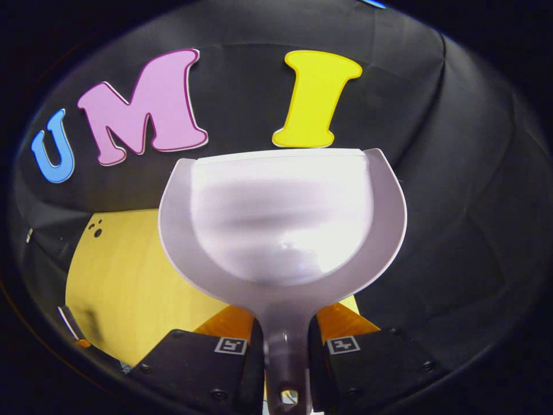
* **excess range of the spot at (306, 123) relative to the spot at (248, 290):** 6.8 centimetres
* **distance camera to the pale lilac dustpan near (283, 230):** 15.1 centimetres
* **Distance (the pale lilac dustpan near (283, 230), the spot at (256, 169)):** 6.5 centimetres
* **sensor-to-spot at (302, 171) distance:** 15.7 centimetres
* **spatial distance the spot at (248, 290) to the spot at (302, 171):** 12.0 centimetres
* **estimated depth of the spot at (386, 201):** 13.3 centimetres
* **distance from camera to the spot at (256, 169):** 16.0 centimetres
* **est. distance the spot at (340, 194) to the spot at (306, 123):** 11.1 centimetres
